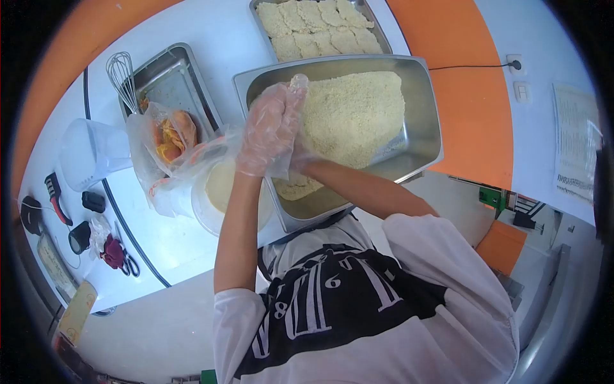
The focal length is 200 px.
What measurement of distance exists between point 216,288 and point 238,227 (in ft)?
0.400

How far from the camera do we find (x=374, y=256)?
34.2 cm

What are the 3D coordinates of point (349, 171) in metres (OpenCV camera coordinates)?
(0.068, -0.040, 0.342)

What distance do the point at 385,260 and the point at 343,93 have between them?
1.348ft

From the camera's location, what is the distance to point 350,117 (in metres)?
0.461

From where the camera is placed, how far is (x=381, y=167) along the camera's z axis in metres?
0.567

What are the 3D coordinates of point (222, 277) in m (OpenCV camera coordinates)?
(-0.145, 0.136, 0.277)

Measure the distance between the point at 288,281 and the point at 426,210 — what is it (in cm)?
28.2

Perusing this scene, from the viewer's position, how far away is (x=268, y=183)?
13.92 inches

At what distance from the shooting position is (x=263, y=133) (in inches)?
10.75

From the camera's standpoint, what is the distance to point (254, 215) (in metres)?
0.301

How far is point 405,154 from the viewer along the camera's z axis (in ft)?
2.065

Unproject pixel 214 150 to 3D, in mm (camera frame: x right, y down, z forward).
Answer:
(-191, -87, 350)

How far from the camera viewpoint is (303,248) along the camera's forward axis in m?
0.483

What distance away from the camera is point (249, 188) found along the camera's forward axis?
0.283 meters

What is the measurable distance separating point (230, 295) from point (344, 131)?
0.435 m
